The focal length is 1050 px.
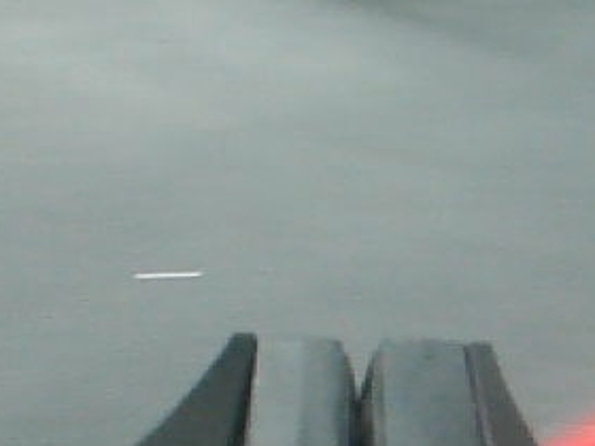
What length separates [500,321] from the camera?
0.404 metres

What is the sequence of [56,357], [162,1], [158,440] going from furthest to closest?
[162,1] > [56,357] > [158,440]

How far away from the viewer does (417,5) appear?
837 millimetres

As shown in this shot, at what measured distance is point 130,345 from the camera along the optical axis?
37.8 cm

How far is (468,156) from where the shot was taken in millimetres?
558

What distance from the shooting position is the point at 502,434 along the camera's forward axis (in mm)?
96

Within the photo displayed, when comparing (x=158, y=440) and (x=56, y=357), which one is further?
(x=56, y=357)

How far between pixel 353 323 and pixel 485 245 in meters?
0.095

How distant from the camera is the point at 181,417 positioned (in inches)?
3.98

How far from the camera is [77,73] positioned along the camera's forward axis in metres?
0.638

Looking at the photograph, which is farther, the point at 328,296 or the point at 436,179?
the point at 436,179

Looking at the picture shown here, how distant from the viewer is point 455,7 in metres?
0.837

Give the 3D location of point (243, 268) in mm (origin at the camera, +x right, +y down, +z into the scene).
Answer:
(-22, 19, 432)

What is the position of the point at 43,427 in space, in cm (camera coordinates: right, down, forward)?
(-7.9, 6.4, 33.3)

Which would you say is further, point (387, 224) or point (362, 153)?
point (362, 153)

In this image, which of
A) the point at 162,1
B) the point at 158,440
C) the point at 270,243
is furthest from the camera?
the point at 162,1

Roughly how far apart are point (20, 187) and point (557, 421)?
0.270m

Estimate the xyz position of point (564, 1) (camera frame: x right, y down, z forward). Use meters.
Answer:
(0.227, -0.190, 0.883)

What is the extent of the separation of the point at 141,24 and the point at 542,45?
290 mm

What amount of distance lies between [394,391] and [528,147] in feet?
1.608

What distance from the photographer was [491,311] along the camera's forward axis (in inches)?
16.18

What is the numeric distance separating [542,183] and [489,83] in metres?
0.156

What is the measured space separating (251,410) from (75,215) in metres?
0.381
